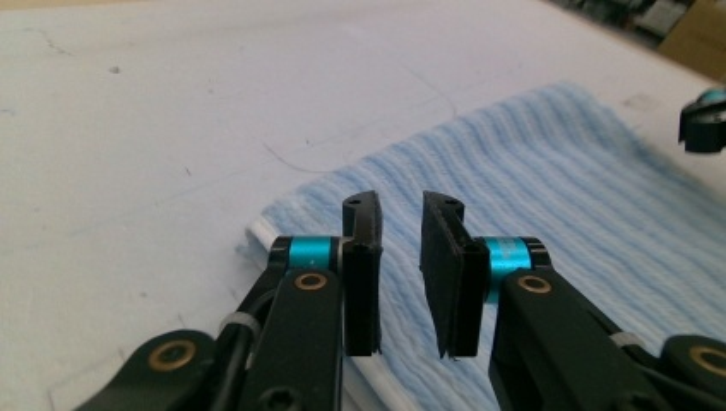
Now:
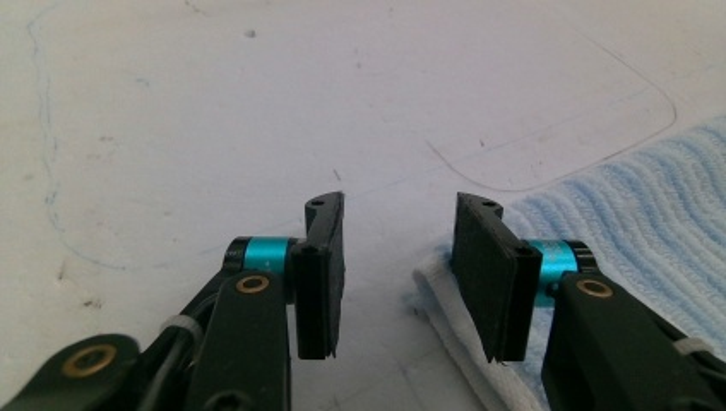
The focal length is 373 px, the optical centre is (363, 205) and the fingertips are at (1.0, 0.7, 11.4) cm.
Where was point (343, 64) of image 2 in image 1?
[197, 91]
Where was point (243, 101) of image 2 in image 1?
[107, 123]
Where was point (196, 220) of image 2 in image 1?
[63, 212]
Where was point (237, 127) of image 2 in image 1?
[101, 143]
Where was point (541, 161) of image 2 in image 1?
[351, 151]
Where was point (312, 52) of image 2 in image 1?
[171, 82]
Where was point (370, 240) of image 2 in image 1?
[214, 213]
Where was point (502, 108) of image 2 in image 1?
[326, 116]
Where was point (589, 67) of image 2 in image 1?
[396, 83]
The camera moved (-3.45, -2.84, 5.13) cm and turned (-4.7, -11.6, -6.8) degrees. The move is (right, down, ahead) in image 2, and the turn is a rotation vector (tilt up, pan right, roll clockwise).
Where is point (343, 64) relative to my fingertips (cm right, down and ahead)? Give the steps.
Same point in image 1: (197, 91)
Lens distortion: small
Corrected for the turn = (197, 91) rotated by (4.7, 11.6, 6.8) degrees = (293, 51)
Shift in x = 293 - 343 = -50 px
Pixels from centre = 293 - 363 = -70 px
Depth = (focal length * move right - pixels from centre * move ahead) / shift = (373 * (-3.45) - (-70) * 5.13) / (-50) = (-1286.85 - (-359.1)) / (-50) = -927.75 / (-50) = 18.6 cm
Right of the camera = (x - centre x) * depth / focal length = (343 - 363) * 18.6 / 373 = -1.0 cm
Down from the camera = (y - centre y) * depth / focal length = (64 - 205) * 18.6 / 373 = -7.0 cm
Offset = (right, down, depth) - fingertips = (-1.0, -7.0, 18.6) - (1.0, 0.7, 11.4) = (-2.0, -7.7, 7.2) cm
Between the fingers? no
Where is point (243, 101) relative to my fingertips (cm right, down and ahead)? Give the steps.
Same point in image 1: (107, 123)
Lens distortion: small, but the parallax is too slight for a reliable depth
Depth by eye ~ 15.9 cm
Right of the camera = (x - centre x) * depth / focal length = (243 - 363) * 15.9 / 373 = -5.1 cm
Down from the camera = (y - centre y) * depth / focal length = (101 - 205) * 15.9 / 373 = -4.4 cm
Offset = (right, down, depth) - fingertips = (-5.1, -4.4, 15.9) - (1.0, 0.7, 11.4) = (-6.1, -5.1, 4.5) cm
Between the fingers? no
